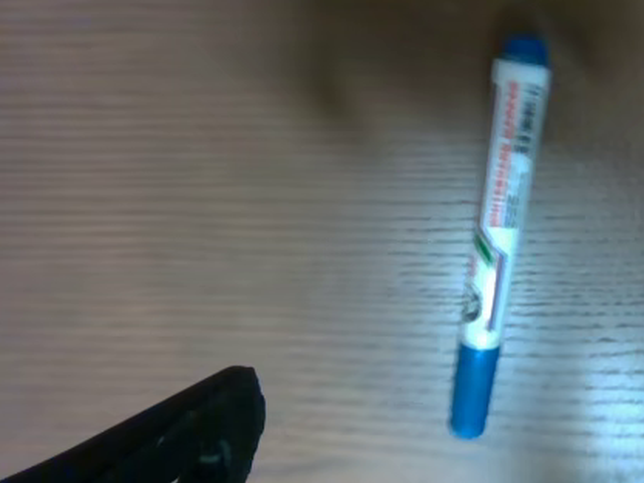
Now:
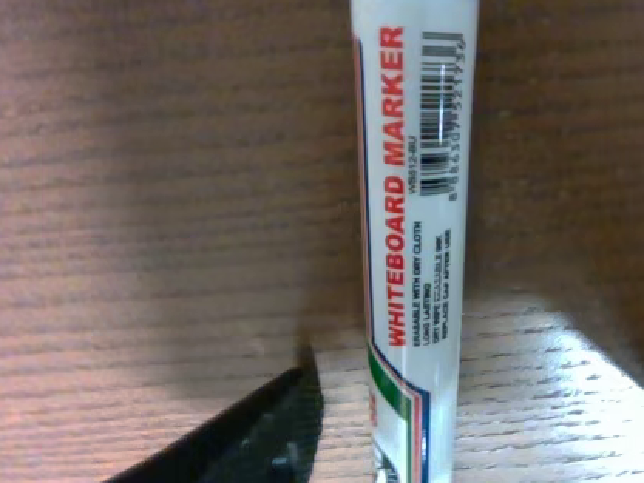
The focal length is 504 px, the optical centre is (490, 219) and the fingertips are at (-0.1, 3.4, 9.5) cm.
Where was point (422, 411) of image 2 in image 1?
[500, 265]
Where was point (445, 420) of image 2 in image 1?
[509, 275]
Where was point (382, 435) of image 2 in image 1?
[477, 280]
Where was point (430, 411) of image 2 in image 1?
[504, 265]
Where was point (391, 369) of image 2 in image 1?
[487, 240]
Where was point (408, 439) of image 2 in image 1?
[490, 281]
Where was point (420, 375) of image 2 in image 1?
[502, 244]
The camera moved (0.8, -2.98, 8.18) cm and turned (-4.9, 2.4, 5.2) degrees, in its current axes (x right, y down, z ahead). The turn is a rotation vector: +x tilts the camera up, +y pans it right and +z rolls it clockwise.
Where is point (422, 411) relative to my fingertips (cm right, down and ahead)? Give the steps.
Match in image 1: (500, 265)
Lens distortion: small
Corrected for the turn = (500, 265) rotated by (4.9, -2.4, -5.2) degrees = (481, 222)
Disparity in y = 222 - 411 = -189 px
Pixels from centre = 222 - 219 = 3 px
Depth = (focal length · move down - pixels from centre · move ahead) / disparity = (504 · (-2.98) - 3 · 8.18) / (-189) = (-1501.92 - 24.54) / (-189) = -1526.46 / (-189) = 8.1 cm
Right of the camera = (x - centre x) · depth / focal length = (422 - 490) · 8.1 / 504 = -1.1 cm
Down from the camera = (y - centre y) · depth / focal length = (411 - 219) · 8.1 / 504 = 3.1 cm
Offset = (right, down, depth) - fingertips = (-1.1, 3.1, 8.1) - (-0.1, 3.4, 9.5) = (-1.0, -0.3, -1.4) cm
Between the fingers? yes
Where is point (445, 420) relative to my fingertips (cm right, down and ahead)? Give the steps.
Match in image 1: (509, 275)
Lens distortion: small
Corrected for the turn = (509, 275) rotated by (4.9, -2.4, -5.2) degrees = (491, 231)
Disparity in y = 231 - 420 = -189 px
Pixels from centre = 231 - 219 = 12 px
Depth = (focal length · move down - pixels from centre · move ahead) / disparity = (504 · (-2.98) - 12 · 8.18) / (-189) = (-1501.92 - 98.16) / (-189) = -1600.08 / (-189) = 8.5 cm
Right of the camera = (x - centre x) · depth / focal length = (445 - 490) · 8.5 / 504 = -0.8 cm
Down from the camera = (y - centre y) · depth / focal length = (420 - 219) · 8.5 / 504 = 3.4 cm
Offset = (right, down, depth) - fingertips = (-0.8, 3.4, 8.5) - (-0.1, 3.4, 9.5) = (-0.7, 0.0, -1.0) cm
Between the fingers? yes
